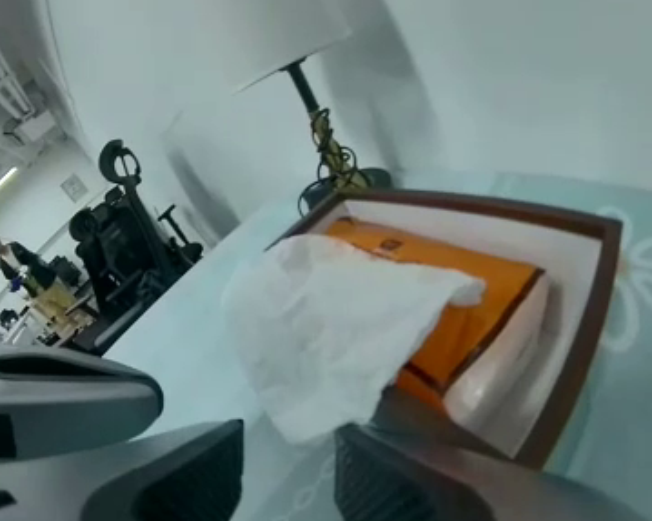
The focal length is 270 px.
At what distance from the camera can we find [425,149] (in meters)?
0.393

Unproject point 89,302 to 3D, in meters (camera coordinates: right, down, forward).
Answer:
(-1.637, 0.261, 1.492)

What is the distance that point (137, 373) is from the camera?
0.354ft

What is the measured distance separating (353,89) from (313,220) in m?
0.294

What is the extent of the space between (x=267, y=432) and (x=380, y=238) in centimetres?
17.2

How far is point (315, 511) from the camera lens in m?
0.135

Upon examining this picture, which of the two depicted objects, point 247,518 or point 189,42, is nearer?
point 247,518

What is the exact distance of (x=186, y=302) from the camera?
42.2 cm

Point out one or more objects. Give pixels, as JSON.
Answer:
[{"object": "tissue", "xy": [326, 324]}]

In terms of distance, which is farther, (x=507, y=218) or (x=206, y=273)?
(x=206, y=273)

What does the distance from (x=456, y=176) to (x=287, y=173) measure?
1.379ft

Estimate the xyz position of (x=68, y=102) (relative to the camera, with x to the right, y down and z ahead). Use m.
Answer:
(-2.658, -1.790, 2.000)

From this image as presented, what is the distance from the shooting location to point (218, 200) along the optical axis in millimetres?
1118

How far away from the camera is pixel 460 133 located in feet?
1.122

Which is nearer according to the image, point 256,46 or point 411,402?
point 411,402

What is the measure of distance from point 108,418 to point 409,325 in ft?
0.426

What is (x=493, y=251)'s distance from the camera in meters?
0.154

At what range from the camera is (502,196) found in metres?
0.300
